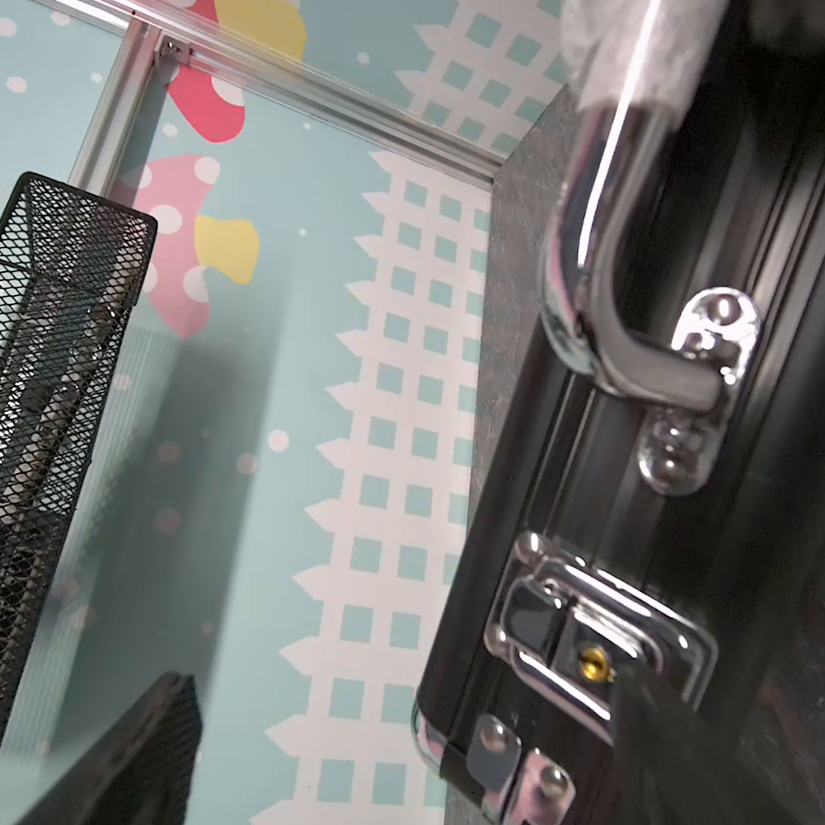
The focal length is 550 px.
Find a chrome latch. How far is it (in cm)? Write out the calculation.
Position in the image: (574, 624)
Edge pixels: (556, 705), (629, 584)
Size in pixels = sqrt((629 - 556)**2 + (705 - 584)**2) = 141 px
Real size ~ 2.8 cm
Depth = focal length * real size / size in pixels = 550 * 2.8 / 141 = 10.9 cm
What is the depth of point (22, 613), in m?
0.303
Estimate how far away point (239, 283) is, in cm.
58.9
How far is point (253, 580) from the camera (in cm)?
51.1
